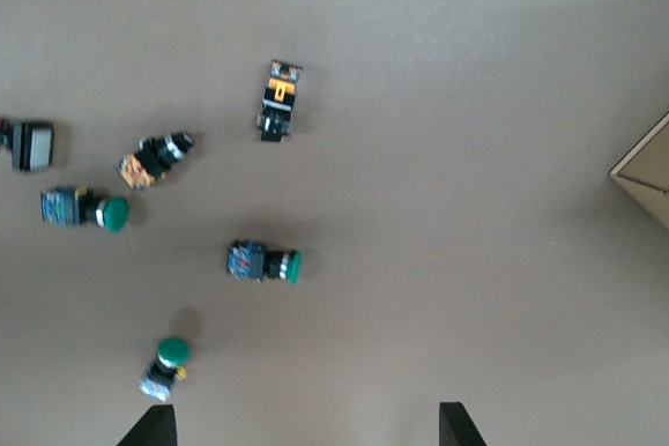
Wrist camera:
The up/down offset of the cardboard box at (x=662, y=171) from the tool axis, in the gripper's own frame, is 10 centimetres up.
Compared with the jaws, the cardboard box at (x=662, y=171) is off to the right.
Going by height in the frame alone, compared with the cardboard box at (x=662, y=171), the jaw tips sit lower.
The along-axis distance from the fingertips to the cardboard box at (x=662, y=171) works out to 26 centimetres.
